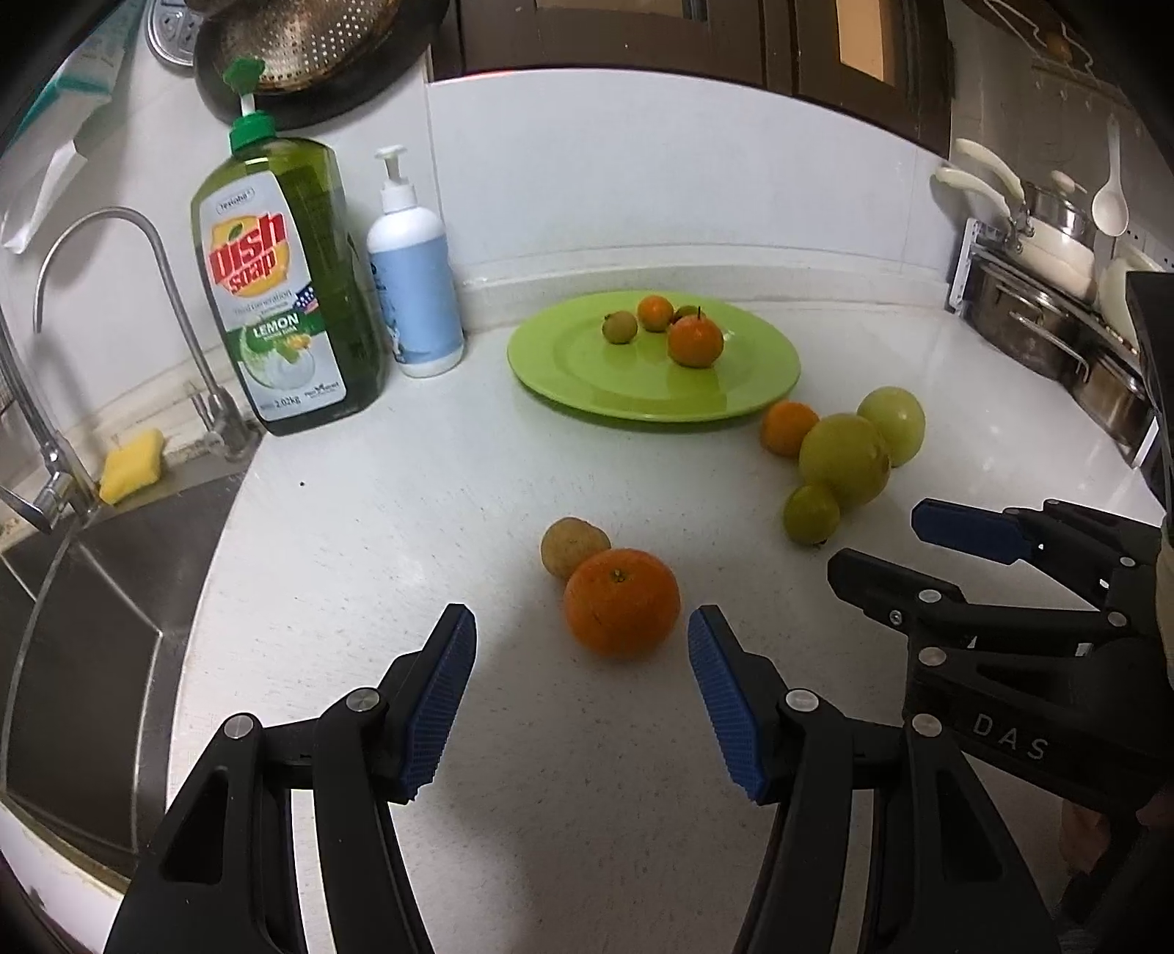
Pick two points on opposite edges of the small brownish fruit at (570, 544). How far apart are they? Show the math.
Actual size ≈ 2.7 cm
Edges: (543, 566), (593, 526)
Size in pixels = √((593 − 543)² + (566 − 526)²) = 64 px
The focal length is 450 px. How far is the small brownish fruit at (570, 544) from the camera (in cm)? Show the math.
Distance = focal length × actual size / size in pixels = 450 × 2.7 / 64 = 19.0 cm
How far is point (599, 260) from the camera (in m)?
0.395
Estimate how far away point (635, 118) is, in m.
0.299
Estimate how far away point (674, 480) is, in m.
0.240
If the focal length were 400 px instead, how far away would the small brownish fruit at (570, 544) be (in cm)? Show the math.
Distance = focal length × actual size / size in pixels = 400 × 2.7 / 64 = 16.9 cm
